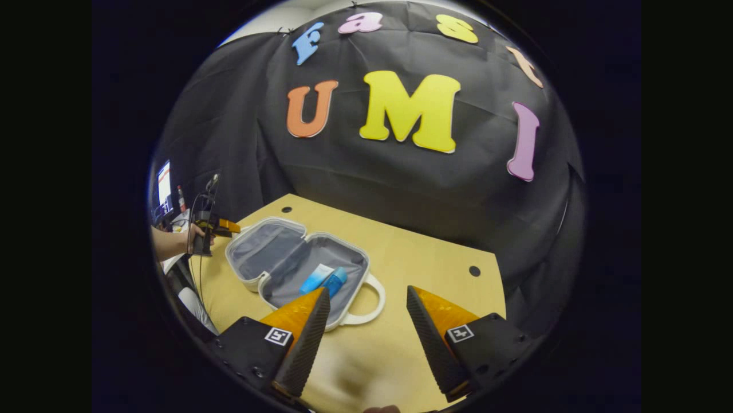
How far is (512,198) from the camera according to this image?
0.534m

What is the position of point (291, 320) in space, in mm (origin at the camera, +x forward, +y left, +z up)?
(93, 44, -66)

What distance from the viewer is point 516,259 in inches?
25.97

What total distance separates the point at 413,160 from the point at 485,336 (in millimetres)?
646

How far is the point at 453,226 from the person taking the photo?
2.288ft

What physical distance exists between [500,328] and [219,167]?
104.0 cm

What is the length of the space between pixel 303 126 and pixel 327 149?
148 millimetres

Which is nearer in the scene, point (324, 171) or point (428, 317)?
point (428, 317)

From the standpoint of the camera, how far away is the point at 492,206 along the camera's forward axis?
58.7cm

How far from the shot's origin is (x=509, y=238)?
0.621 m

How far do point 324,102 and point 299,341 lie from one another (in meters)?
0.768

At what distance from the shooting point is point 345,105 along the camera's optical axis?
0.569 meters

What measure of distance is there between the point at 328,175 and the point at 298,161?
0.145m

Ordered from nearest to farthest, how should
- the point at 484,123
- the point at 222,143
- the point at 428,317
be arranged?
the point at 428,317
the point at 484,123
the point at 222,143

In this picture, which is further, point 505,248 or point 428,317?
point 505,248

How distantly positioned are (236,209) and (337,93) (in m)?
0.782

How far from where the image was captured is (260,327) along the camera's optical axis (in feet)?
0.234

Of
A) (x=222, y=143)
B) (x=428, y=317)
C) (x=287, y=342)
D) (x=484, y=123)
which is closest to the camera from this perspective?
(x=287, y=342)

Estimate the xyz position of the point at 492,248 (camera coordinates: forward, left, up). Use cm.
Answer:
(68.0, -56.2, -12.3)

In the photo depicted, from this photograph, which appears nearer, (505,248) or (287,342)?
(287,342)

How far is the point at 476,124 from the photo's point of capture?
1.488ft

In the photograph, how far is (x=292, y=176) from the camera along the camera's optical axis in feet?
2.428

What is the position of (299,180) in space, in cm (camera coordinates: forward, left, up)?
(75.3, 27.5, 20.7)
